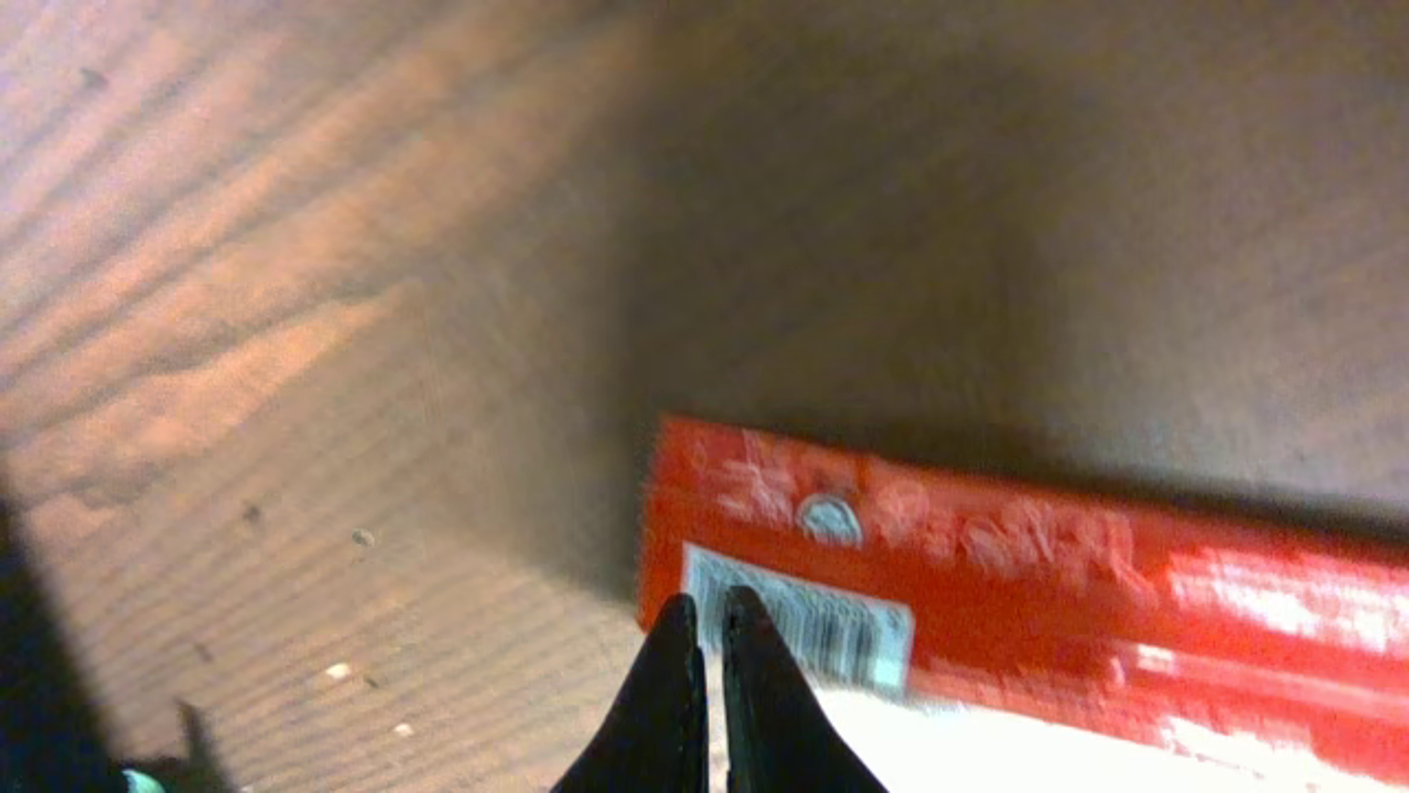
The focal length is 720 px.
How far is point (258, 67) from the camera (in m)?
0.127
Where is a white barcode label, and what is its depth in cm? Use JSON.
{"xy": [848, 631], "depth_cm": 8.9}
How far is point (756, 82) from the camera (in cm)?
9.9
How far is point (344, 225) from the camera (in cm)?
12.6
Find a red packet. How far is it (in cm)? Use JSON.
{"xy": [1196, 635], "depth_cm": 7.6}
